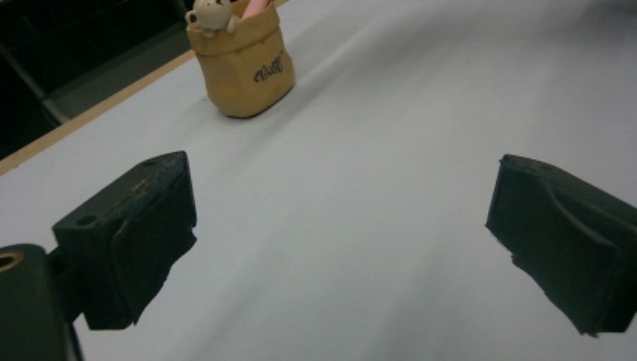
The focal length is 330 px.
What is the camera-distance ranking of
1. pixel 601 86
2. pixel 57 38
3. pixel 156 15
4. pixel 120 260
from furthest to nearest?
1. pixel 156 15
2. pixel 57 38
3. pixel 601 86
4. pixel 120 260

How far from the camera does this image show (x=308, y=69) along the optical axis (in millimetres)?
341

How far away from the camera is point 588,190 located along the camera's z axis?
0.220ft

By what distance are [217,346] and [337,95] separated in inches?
8.57

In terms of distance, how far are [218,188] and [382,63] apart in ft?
0.648

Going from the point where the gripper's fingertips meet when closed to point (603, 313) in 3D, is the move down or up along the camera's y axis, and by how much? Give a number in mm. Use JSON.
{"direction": "down", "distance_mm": 23}

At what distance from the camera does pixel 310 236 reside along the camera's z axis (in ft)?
0.608

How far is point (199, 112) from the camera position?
329mm

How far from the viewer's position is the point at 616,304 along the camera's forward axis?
0.191 ft

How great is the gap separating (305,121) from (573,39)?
23.8cm

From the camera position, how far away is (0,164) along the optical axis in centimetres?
38.4

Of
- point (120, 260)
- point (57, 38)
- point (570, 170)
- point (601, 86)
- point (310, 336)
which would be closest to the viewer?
point (120, 260)

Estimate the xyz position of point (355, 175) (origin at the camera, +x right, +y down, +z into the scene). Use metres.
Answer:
(0.024, -0.004, 0.213)

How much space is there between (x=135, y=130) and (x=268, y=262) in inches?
9.42

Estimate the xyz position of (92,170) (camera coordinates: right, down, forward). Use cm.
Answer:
(-20.3, -0.9, 29.0)

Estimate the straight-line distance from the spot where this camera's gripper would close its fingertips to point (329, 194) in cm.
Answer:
9.4

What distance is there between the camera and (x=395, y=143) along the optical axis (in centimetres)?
22.7

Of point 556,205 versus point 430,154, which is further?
point 430,154

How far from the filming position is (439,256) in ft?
0.523

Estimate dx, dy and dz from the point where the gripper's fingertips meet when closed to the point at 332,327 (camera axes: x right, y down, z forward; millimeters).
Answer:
(-4, 64, 34)

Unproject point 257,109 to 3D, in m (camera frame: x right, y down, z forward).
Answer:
(-0.054, -0.063, 0.289)

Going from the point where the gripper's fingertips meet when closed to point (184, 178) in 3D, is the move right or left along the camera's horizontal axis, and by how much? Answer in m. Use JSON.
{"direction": "left", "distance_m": 0.047}

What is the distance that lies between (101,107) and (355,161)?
1.285 ft

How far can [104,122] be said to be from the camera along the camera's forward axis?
1.186 ft

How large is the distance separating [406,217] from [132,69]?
174.7 centimetres

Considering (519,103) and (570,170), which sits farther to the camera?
(519,103)

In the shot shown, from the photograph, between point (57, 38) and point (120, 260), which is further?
point (57, 38)
